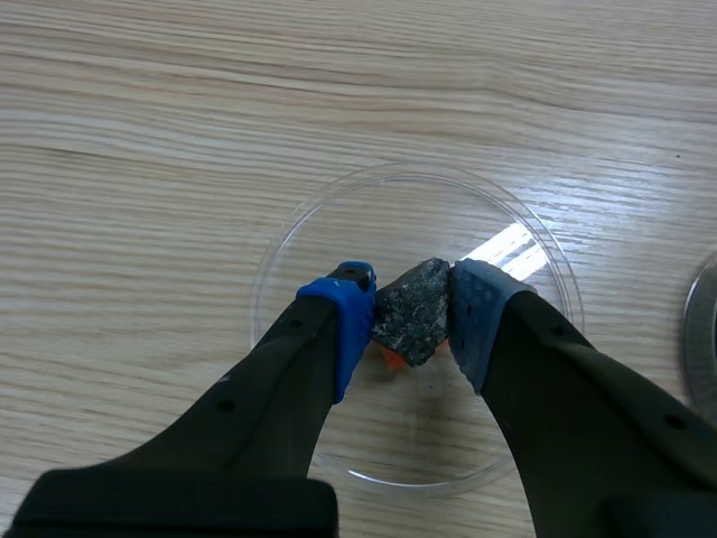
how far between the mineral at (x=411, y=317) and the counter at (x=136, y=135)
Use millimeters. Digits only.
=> 112
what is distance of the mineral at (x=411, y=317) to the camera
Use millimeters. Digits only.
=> 136
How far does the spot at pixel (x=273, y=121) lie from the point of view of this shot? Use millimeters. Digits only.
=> 150
